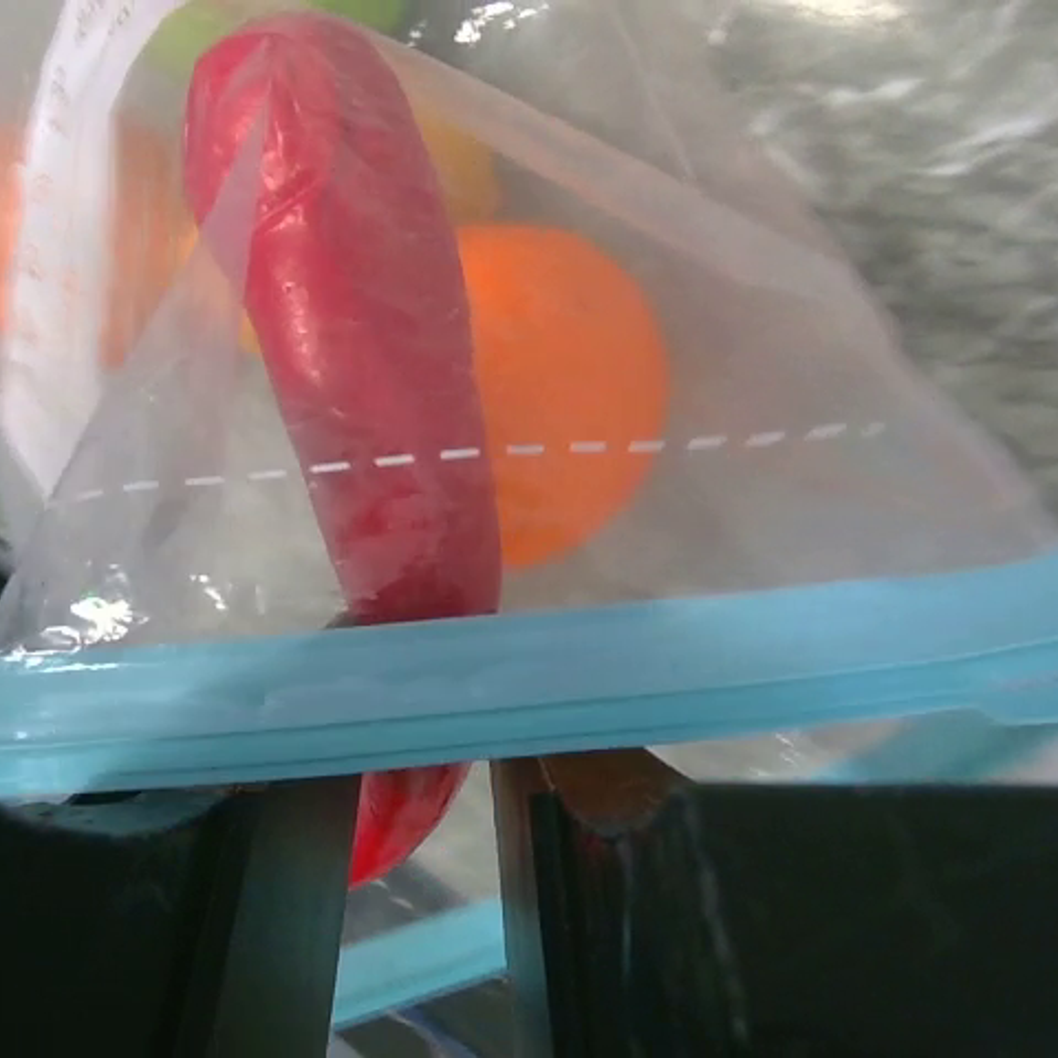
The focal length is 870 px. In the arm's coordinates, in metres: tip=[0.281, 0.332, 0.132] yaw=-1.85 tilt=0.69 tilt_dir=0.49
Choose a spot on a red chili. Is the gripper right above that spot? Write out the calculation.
Red chili: pixel (355, 287)
Going straight down, the gripper lands at: (654, 448)
Gap right in the picture ≈ 0.008 m (measured parallel to the ground, though from here the point appears left of the landing spot)
Gap up in the picture ≈ 0.062 m
Picture right, in the arm's axes = (cos(yaw), sin(yaw)) = (cos(-1.85), sin(-1.85)) = (-0.276, -0.961)
Picture up, in the arm's axes = (-sin(yaw), cos(yaw)) = (0.961, -0.276)
Move = gap right * picture right + gap up * picture up = 0.008 * (-0.276, -0.961) + 0.062 * (0.961, -0.276) = (0.057, -0.025) m
New position = tip + move = (0.281, 0.332) + (0.057, -0.025) = (0.338, 0.307) m
Length of the move = sqrt(0.057^2 + (-0.025)^2) = 0.062 m
Lined up (within 0.02 m)? 0.062 >= 0.02, so no
